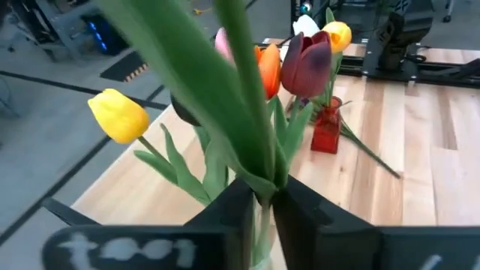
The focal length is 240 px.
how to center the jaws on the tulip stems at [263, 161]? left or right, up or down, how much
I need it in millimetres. left 2 millimetres, then up 16 millimetres
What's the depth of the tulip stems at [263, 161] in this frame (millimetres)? about 90 millimetres
